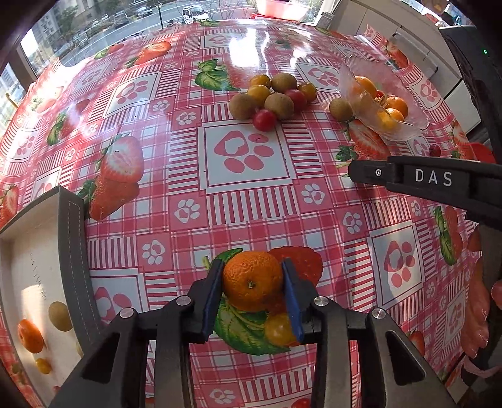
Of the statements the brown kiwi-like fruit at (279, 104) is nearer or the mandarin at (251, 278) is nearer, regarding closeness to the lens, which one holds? the mandarin is nearer
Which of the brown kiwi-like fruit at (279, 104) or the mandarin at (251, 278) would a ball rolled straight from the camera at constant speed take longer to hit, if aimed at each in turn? the brown kiwi-like fruit
